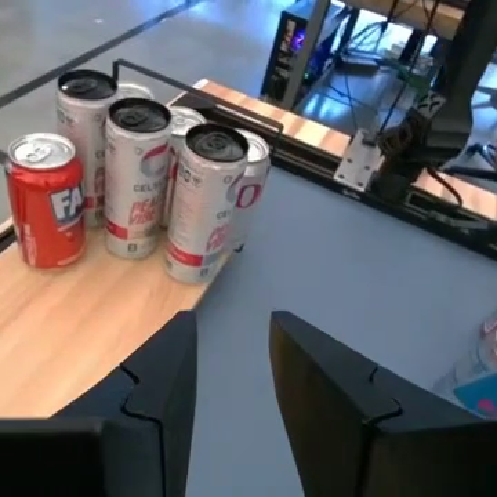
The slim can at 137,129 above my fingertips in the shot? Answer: yes
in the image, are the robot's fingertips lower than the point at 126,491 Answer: no
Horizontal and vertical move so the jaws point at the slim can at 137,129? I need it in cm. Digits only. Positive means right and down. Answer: (-5.8, -2.5)
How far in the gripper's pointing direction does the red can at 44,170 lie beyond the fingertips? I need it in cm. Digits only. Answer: 28.9
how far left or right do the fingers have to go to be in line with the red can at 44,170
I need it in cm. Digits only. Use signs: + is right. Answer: -13.8
